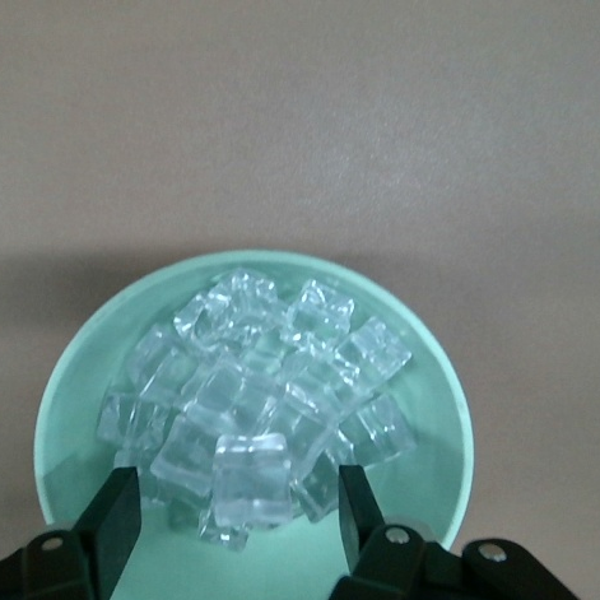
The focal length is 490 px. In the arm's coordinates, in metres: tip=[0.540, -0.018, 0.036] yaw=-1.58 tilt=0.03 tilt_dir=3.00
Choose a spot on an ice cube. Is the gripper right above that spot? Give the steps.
Ice cube: pixel (251, 465)
Where the gripper would land: (240, 468)
Offset right in the picture ≈ 0.004 m
Offset up in the picture ≈ 0.001 m
Picture right, in the arm's axes = (cos(yaw), sin(yaw)) = (cos(-1.58), sin(-1.58)) = (-0.009, -1.000)
Picture up, in the arm's axes = (-sin(yaw), cos(yaw)) = (1.000, -0.009)
Move = offset right × picture right + offset up × picture up = 0.004 × (-0.009, -1.000) + 0.001 × (1.000, -0.009) = (0.001, -0.004) m
Goal = tip + move = (0.540, -0.018) + (0.001, -0.004) = (0.541, -0.022) m
Length of the move = √(0.001² + (-0.004)²) = 0.004 m
Lined up (within 0.02 m)? 0.004 < 0.02, so yes
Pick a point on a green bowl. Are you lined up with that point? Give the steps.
Green bowl: pixel (288, 567)
Where the gripper would land: (240, 468)
Offset right in the picture ≈ 0.017 m
Offset up in the picture ≈ -0.039 m
Picture right, in the arm's axes = (cos(yaw), sin(yaw)) = (cos(-1.58), sin(-1.58)) = (-0.009, -1.000)
Picture up, in the arm's axes = (-sin(yaw), cos(yaw)) = (1.000, -0.009)
Move = offset right × picture right + offset up × picture up = 0.017 × (-0.009, -1.000) + (-0.039) × (1.000, -0.009) = (-0.039, -0.017) m
Goal = tip + move = (0.540, -0.018) + (-0.039, -0.017) = (0.501, -0.035) m
Length of the move = √((-0.039)² + (-0.017)²) = 0.043 m
Lined up (within 0.02 m)? 0.043 ≥ 0.02, so no
